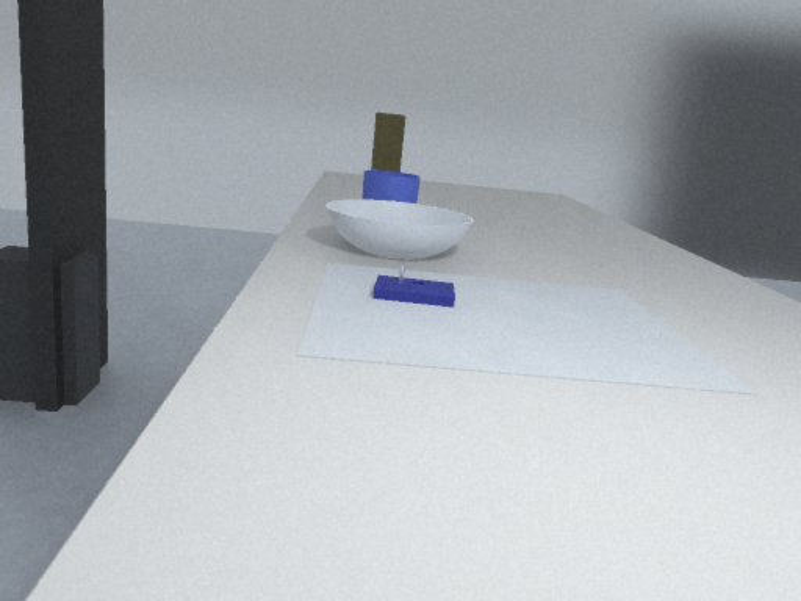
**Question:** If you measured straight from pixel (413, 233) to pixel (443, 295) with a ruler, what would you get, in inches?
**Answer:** 6.3 inches

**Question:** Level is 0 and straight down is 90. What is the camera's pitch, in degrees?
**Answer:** 15°

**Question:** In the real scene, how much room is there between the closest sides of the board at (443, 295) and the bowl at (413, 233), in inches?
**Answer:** 4.0 inches

